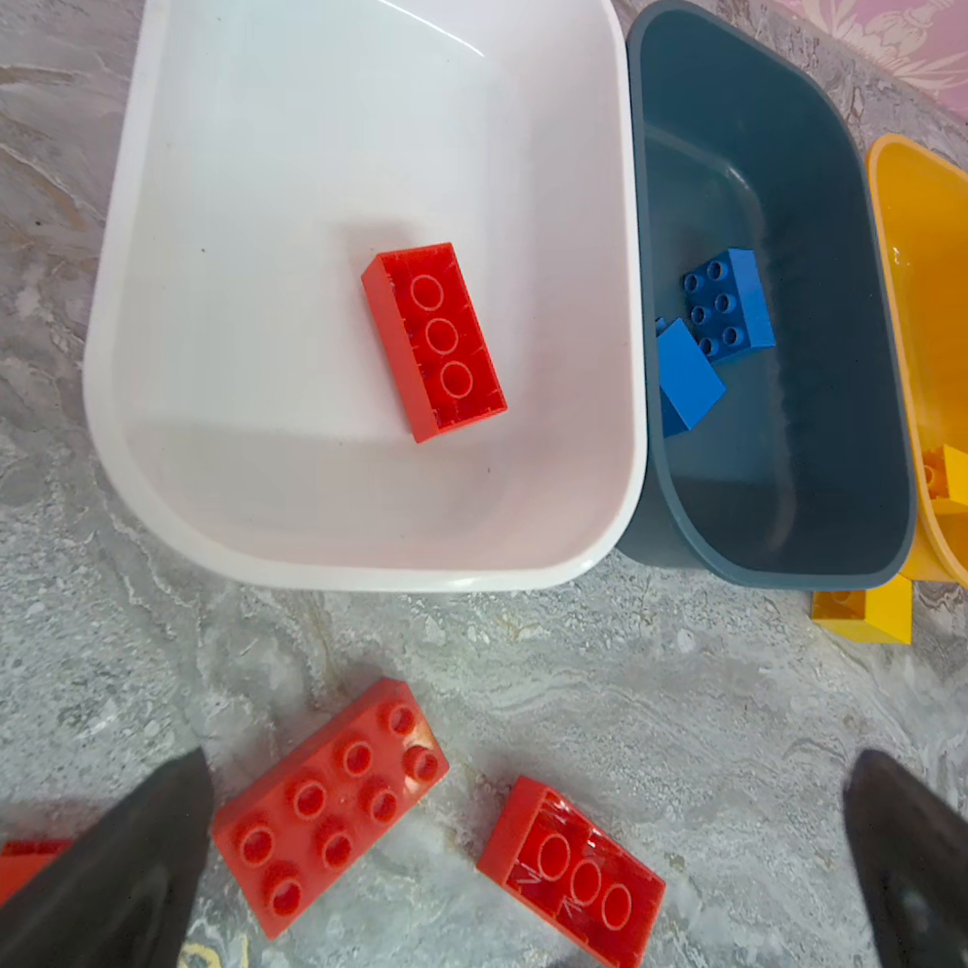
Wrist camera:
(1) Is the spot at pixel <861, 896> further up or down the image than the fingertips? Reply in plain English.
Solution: In the image, the spot at pixel <861, 896> appears further down.
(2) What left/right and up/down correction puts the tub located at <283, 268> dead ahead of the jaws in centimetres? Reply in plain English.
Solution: 8.6 cm to the left and 2.4 cm up, then it's aligned.
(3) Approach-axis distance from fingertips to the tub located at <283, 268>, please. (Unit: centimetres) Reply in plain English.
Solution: 17.5 cm.
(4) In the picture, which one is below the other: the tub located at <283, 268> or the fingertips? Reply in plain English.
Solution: In the picture, the fingertips are below the tub located at <283, 268>.
